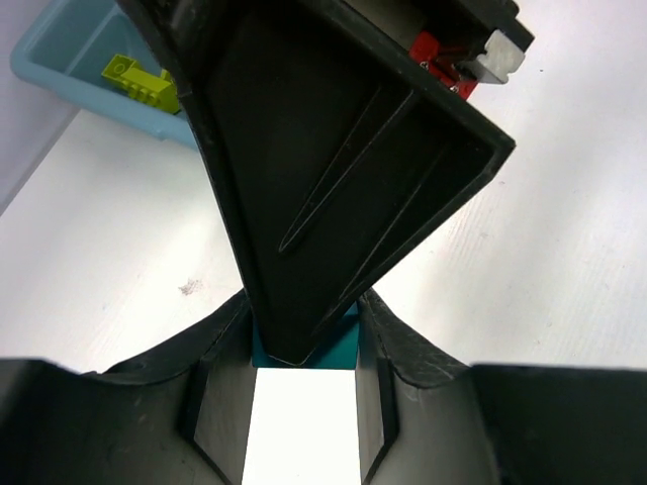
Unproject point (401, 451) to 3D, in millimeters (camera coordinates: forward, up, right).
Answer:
(61, -31, 13)

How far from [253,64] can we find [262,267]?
0.044 m

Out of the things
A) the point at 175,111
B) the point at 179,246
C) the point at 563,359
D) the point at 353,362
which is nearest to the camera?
the point at 353,362

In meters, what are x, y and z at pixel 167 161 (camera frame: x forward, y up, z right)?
(0.424, 0.094, -0.164)

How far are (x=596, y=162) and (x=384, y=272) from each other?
1.119ft

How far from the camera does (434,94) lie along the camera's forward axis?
0.237 ft

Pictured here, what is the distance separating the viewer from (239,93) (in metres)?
0.074

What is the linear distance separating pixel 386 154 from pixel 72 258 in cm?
42.4

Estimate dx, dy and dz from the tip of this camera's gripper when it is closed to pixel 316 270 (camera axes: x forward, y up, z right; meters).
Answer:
(-0.055, 0.012, 0.005)

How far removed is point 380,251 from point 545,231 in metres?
0.293

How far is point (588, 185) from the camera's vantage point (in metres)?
0.334

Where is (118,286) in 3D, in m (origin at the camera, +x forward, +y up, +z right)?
(0.386, -0.037, -0.197)

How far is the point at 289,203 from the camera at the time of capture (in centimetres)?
8.6

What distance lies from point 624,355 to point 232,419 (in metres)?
0.317

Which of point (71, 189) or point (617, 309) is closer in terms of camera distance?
point (617, 309)

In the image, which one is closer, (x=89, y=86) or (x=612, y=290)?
(x=612, y=290)

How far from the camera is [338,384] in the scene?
32.1cm

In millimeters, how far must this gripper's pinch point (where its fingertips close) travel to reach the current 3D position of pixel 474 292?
220

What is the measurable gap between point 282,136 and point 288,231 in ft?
0.069

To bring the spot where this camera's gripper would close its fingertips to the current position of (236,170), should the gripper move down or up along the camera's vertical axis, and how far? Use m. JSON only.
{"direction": "up", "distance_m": 0.033}

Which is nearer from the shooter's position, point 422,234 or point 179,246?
point 422,234

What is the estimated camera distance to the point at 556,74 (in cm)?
37.2

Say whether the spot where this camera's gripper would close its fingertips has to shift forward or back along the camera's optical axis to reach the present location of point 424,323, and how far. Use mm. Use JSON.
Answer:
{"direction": "forward", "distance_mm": 174}

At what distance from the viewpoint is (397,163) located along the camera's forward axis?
8.4 cm

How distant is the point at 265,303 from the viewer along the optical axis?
9.8 centimetres

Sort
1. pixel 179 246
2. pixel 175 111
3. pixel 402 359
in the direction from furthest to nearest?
1. pixel 175 111
2. pixel 179 246
3. pixel 402 359

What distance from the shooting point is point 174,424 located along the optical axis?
0.200ft
